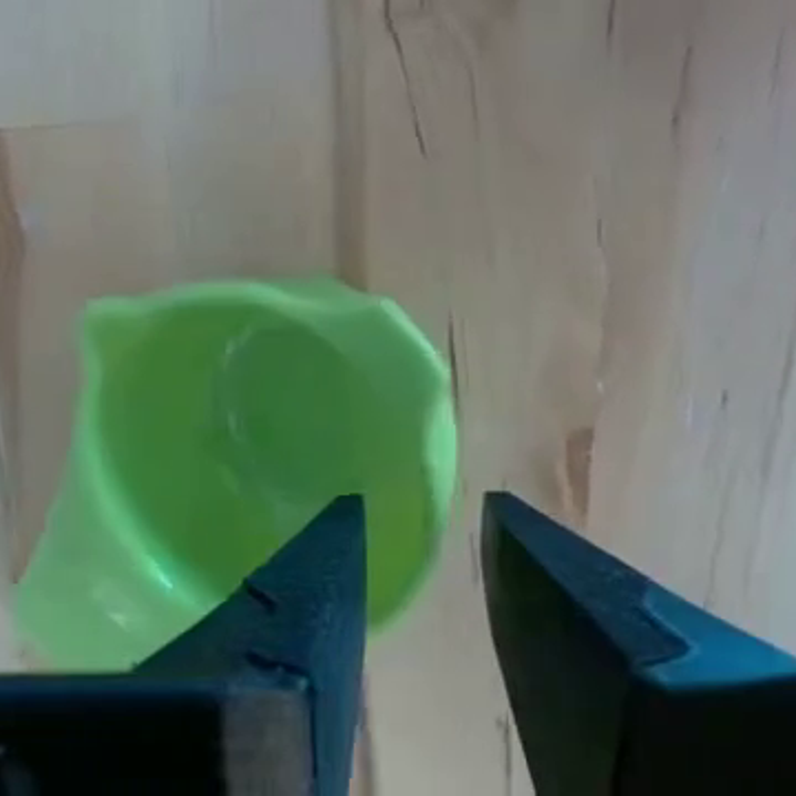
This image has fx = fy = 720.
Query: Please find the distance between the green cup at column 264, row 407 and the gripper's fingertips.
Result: It's 5.2 centimetres.
